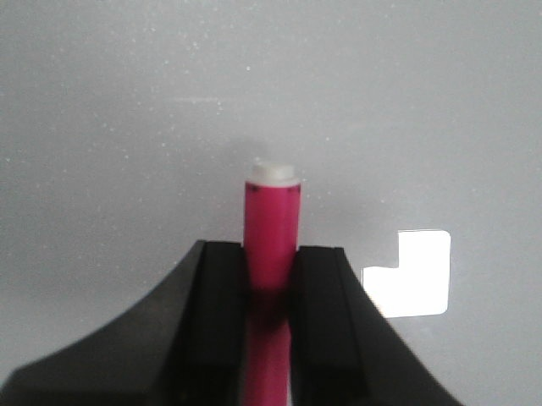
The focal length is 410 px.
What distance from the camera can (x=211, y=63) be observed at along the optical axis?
0.503 feet

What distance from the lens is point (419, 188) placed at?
0.550 feet

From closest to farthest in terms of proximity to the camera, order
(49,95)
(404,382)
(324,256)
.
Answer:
(404,382) → (324,256) → (49,95)

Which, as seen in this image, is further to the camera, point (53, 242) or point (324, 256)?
point (53, 242)

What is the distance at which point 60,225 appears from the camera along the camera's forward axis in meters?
0.158

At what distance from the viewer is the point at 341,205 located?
0.544 ft

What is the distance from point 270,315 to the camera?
10.9cm

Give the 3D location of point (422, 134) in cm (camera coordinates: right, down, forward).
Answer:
(5.9, -1.9, 16.4)

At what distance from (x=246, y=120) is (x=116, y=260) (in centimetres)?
7.4

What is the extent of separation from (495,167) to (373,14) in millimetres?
78

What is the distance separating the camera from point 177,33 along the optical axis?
15.1 cm

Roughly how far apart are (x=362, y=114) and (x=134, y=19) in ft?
0.297

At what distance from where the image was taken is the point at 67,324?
0.538 ft

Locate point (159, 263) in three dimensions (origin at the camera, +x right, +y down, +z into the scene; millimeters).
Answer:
(-44, 31, 163)

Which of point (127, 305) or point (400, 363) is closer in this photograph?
point (400, 363)

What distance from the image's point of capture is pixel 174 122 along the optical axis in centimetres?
15.5

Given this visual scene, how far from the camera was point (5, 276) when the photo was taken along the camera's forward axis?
159 millimetres

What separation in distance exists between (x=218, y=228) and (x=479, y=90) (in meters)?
0.115

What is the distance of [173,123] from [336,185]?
0.221 feet

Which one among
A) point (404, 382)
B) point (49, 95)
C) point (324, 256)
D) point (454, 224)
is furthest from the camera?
point (454, 224)

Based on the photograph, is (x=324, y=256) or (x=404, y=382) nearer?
(x=404, y=382)

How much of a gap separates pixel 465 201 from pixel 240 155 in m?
0.093

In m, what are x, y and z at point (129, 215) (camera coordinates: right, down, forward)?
(-0.054, 0.012, 0.159)
